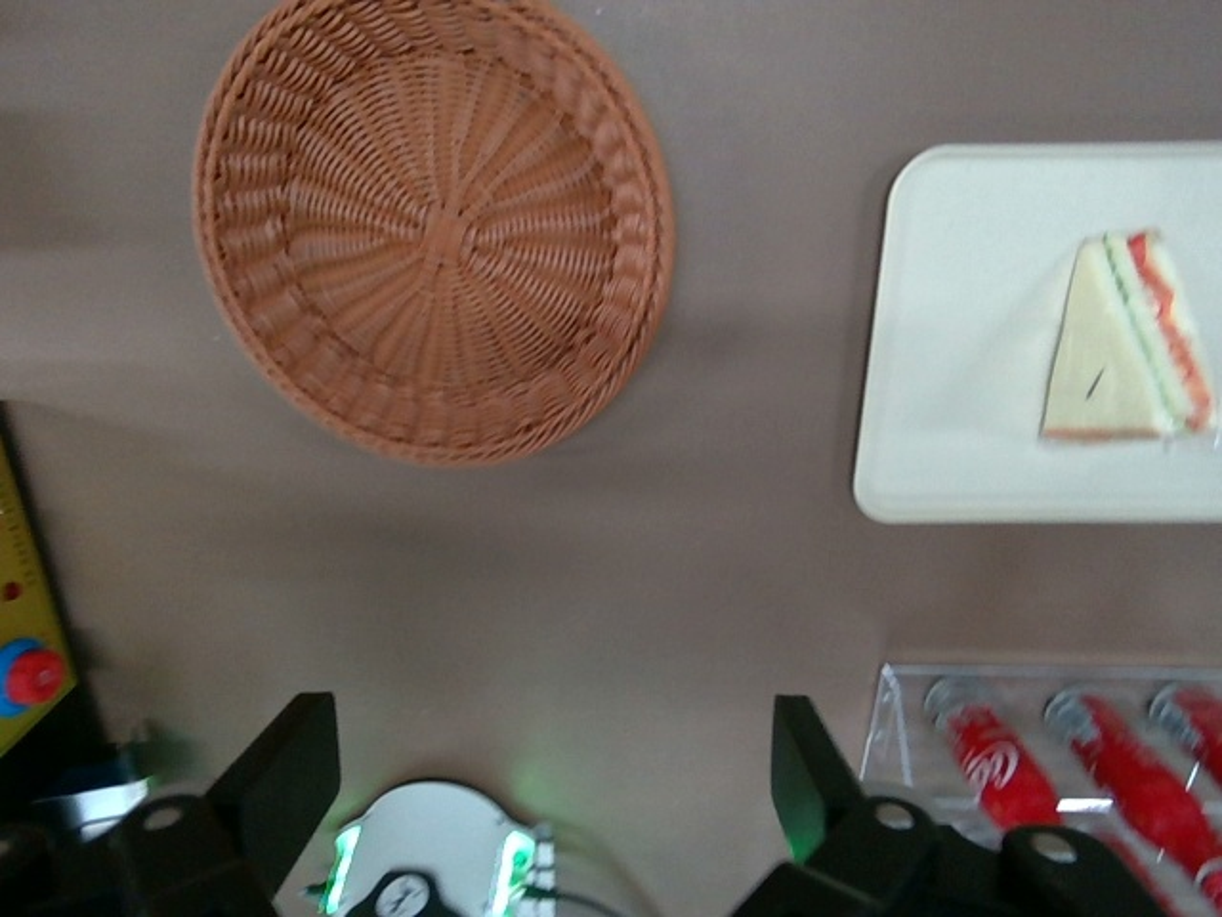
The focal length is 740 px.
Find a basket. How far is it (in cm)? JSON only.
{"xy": [436, 228], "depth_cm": 48.7}
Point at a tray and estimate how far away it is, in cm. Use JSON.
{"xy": [974, 325], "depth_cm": 51.9}
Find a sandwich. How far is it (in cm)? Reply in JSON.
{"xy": [1127, 344], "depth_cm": 47.9}
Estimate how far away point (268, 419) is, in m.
0.554
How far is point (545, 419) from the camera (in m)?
0.500
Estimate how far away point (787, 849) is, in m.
0.722
